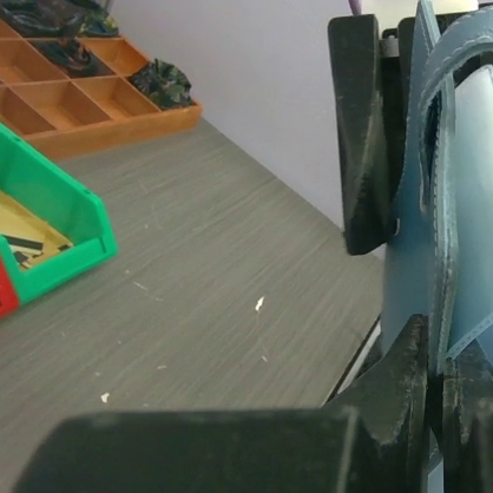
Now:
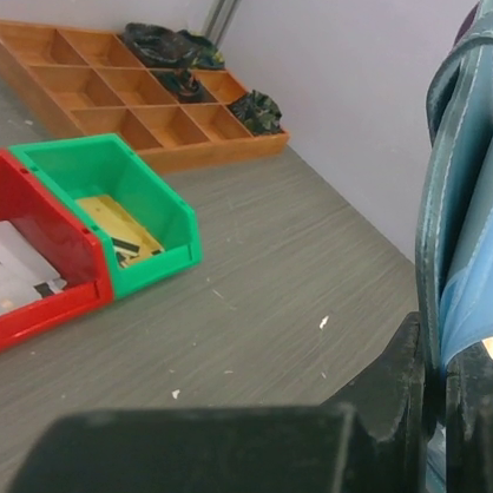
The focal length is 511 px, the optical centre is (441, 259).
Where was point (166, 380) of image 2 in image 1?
[93, 384]
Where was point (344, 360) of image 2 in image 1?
[285, 340]
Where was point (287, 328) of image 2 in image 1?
[220, 314]
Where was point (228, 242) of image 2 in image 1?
[145, 229]
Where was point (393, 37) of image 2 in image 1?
out of view
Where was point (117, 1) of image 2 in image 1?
out of view
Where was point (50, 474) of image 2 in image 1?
on the gripper
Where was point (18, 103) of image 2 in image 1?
out of view
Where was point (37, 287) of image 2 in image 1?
out of view
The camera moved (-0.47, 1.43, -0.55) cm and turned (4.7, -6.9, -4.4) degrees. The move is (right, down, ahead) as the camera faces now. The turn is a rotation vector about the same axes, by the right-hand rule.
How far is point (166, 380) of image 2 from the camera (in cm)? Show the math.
In image 1: (93, 384)
Lens distortion: too large to triangulate
Depth by eye ≈ 53.7 cm
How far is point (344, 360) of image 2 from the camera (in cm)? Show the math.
In image 1: (285, 340)
Lens distortion: small
Corrected for the turn = (285, 340) rotated by (-4.7, 6.9, 4.4) degrees = (341, 371)
Parallax in y = 371 - 360 = 11 px
Pixels from centre = 371 - 259 = 112 px
Depth = (focal length * move down - pixels from centre * move ahead) / parallax = (511 * 1.43 - 112 * (-0.55)) / 11 = (730.73 - (-61.6)) / 11 = 792.33 / 11 = 72.0 cm
